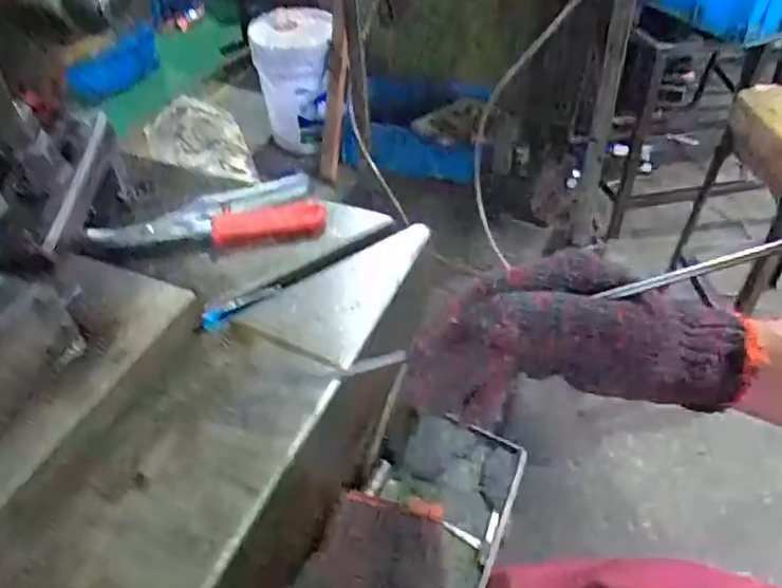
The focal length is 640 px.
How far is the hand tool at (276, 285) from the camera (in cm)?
49.9
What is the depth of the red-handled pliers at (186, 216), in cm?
52.6
